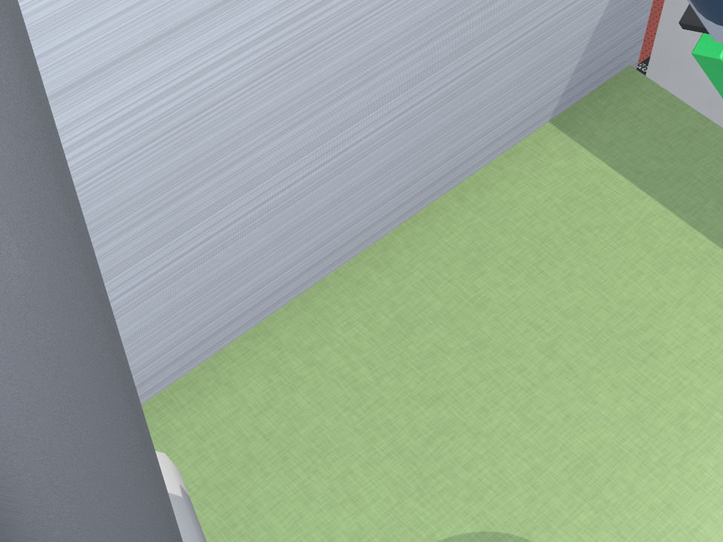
### Compute the norm of the vector from the point at (56, 89) to the point at (245, 229). Report lengths in inches. Digits only.
9

### need distance the point at (128, 519) to the point at (27, 506)
Report lengths in inches. Digits only.
2

### Which is closer to the camera if you compare the point at (56, 89) and the point at (128, 519)?
point at (128, 519)

### Tell me which of the point at (68, 174) and the point at (245, 229) sits nearer to the lens.
point at (68, 174)

### In the actual world, the point at (35, 220) is how far from the point at (68, 174)? Report lengths in inches. Digits only.
1

### Camera distance of the point at (32, 123)? Report lengths in inches. Digits only.
13

### For this image, is the camera closer to the point at (35, 220) or not, when compared with the point at (27, 506)?
yes

